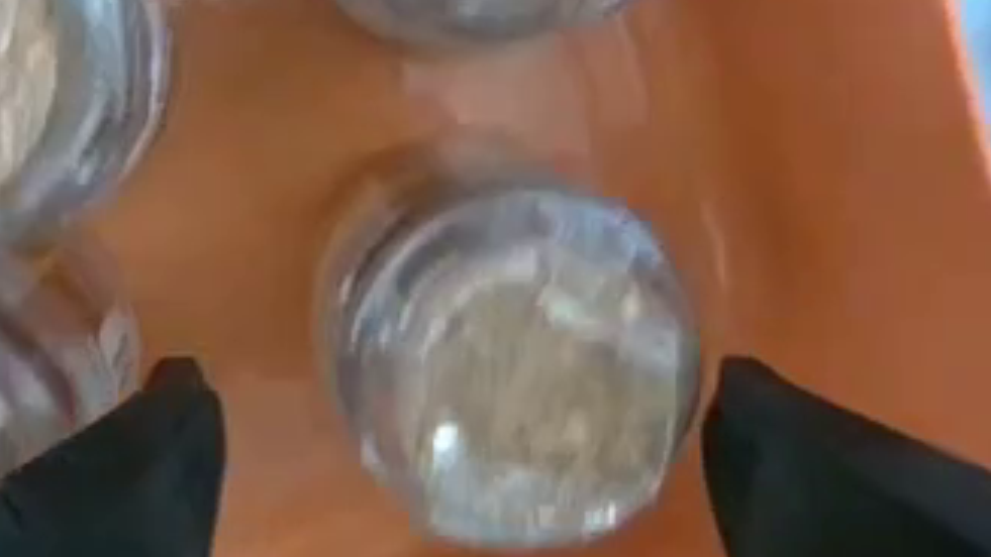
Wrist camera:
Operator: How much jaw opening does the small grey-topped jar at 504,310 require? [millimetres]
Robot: approx. 39mm
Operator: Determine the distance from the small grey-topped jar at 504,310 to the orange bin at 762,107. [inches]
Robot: approx. 2.6in
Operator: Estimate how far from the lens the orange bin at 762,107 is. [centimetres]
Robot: approx. 13.6cm
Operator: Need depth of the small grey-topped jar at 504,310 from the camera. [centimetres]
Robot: approx. 9.4cm
